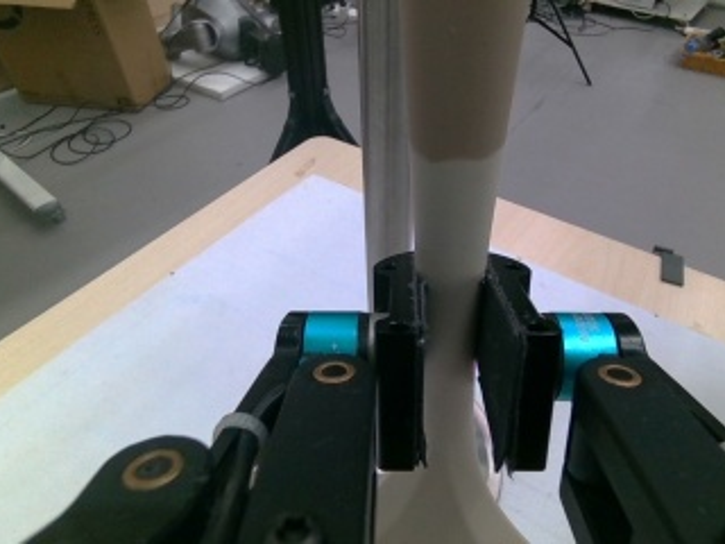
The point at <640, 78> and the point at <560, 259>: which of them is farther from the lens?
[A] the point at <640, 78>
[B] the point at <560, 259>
[A]
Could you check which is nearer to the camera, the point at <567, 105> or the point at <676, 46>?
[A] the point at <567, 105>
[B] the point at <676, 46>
[A]
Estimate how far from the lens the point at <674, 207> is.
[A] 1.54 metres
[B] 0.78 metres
[A]
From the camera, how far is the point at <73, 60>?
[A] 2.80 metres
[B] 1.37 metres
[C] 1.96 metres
[C]
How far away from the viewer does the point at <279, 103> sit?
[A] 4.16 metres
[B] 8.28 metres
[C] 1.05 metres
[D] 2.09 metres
[D]
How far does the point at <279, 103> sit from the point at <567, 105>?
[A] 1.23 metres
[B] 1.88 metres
[A]
